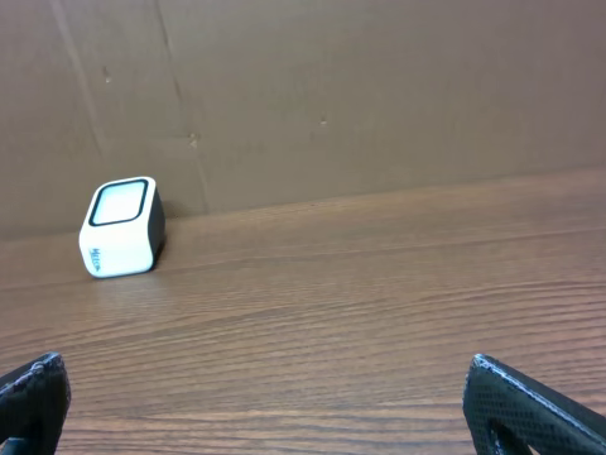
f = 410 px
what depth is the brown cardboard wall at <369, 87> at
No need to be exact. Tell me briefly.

Roughly 22 inches.

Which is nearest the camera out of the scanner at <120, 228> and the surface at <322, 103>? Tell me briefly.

I'd say the scanner at <120, 228>.

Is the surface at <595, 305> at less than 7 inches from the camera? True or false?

false

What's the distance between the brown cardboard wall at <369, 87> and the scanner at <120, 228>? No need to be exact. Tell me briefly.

Close to 15 inches.

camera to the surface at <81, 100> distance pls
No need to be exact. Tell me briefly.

Depth: 23 inches.

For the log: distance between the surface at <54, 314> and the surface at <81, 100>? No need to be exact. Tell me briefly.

About 13 inches apart.

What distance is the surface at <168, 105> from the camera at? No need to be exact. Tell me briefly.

Approximately 23 inches.

